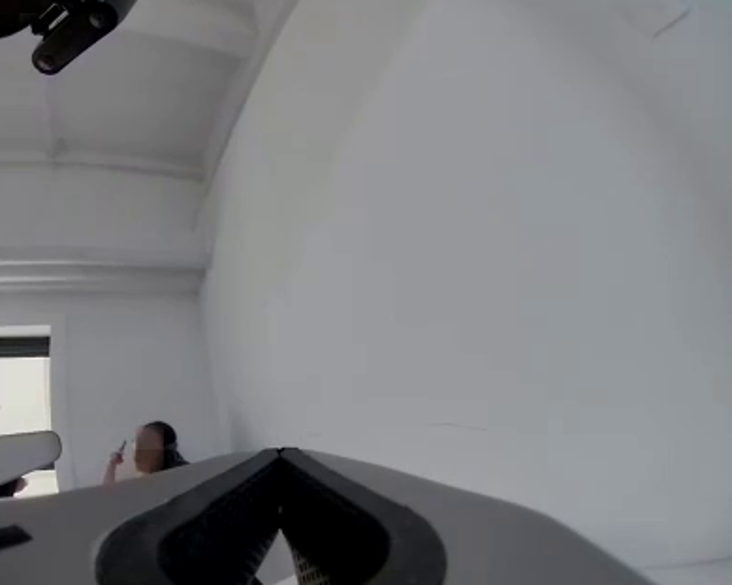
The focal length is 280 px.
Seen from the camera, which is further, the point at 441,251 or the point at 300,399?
the point at 300,399

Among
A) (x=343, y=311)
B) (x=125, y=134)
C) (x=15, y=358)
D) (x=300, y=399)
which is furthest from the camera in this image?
(x=125, y=134)

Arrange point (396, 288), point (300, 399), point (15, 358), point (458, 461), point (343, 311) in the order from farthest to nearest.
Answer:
point (15, 358) > point (300, 399) > point (343, 311) > point (396, 288) > point (458, 461)

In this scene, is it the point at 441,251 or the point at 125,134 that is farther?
the point at 125,134

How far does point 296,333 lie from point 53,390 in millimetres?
1638

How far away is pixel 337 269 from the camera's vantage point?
0.735m

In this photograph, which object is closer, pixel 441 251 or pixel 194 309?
pixel 441 251

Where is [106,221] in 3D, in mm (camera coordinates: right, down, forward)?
(-1817, -573, 1469)

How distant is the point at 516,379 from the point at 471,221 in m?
0.262

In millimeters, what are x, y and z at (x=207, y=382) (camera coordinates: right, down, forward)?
(-1026, 608, 1623)

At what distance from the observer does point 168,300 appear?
5.441 feet

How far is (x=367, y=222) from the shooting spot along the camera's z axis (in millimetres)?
663

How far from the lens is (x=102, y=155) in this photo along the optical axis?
1.584 metres

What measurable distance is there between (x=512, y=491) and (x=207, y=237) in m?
1.909

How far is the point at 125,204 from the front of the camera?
161.6 centimetres

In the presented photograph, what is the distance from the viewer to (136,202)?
5.544ft

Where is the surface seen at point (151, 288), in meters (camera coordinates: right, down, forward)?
(-1.431, -0.047, 1.559)

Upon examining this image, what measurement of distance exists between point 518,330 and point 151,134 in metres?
2.742

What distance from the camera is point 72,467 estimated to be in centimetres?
87.2

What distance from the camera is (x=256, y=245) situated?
42.97 inches

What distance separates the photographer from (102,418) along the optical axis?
1101 mm

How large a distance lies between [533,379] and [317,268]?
58.0 centimetres

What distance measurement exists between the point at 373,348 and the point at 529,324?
0.325 metres
